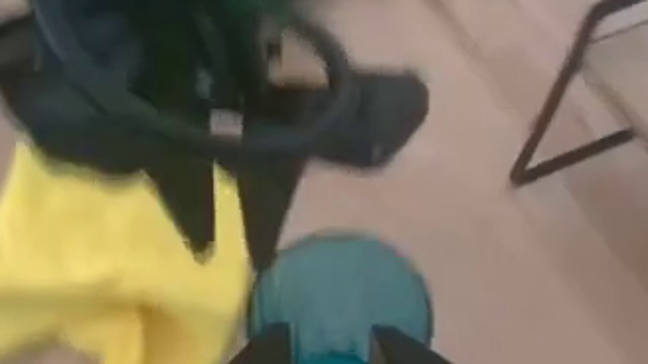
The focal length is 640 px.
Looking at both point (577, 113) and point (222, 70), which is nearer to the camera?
point (222, 70)

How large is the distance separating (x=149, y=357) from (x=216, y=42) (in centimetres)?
27.5

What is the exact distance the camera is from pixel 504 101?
1.885 feet

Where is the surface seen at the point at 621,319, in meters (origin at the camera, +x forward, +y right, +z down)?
(0.463, 0.213, 0.100)

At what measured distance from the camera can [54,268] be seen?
43.9cm

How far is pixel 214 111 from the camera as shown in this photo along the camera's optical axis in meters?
0.25

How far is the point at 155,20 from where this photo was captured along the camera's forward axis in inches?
8.65

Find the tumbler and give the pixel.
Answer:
[338, 317]

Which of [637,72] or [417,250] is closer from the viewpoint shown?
[637,72]

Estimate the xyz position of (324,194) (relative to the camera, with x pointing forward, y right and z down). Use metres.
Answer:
(0.523, 0.000, 0.012)

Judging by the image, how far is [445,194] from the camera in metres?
0.52

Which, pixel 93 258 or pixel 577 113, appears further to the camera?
pixel 577 113

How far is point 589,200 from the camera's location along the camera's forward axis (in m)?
0.52

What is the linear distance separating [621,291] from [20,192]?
0.46 m

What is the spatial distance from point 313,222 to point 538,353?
0.19 metres

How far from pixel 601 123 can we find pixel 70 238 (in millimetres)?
445

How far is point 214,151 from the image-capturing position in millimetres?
240

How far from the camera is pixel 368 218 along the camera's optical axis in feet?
1.67
